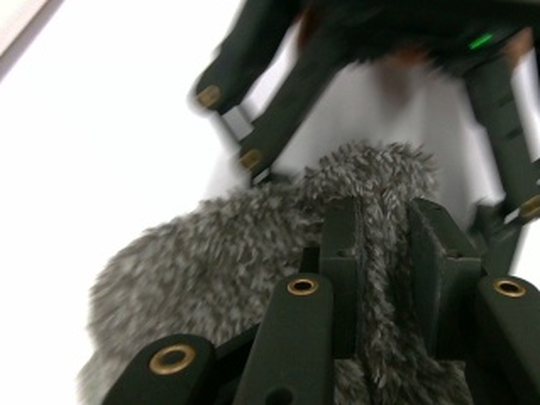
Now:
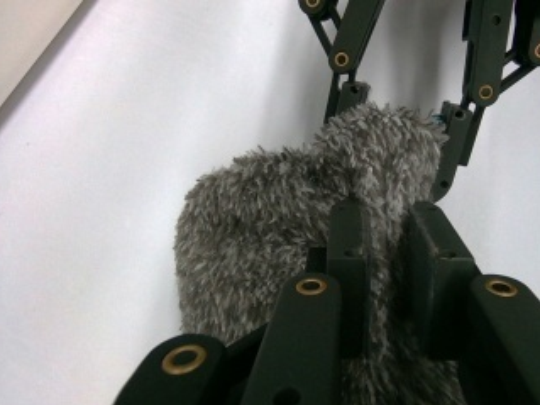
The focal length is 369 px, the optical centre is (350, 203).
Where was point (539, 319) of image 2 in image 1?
on the gripper
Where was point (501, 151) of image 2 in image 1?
hidden
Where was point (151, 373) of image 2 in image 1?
on the gripper
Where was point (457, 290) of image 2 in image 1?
on the gripper
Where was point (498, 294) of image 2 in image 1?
on the gripper
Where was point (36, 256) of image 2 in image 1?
out of view
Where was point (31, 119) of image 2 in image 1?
out of view
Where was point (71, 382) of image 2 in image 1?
out of view
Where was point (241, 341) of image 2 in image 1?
on the gripper
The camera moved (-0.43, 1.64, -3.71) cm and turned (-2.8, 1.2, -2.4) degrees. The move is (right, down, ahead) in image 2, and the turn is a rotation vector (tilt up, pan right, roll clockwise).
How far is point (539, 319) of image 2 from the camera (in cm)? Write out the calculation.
Match in image 1: it moves with the camera, so can't triangulate
Depth by eye ≈ 6.1 cm
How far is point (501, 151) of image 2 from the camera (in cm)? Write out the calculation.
Match in image 1: hidden, so can't triangulate
Depth by eye ≈ 20.4 cm
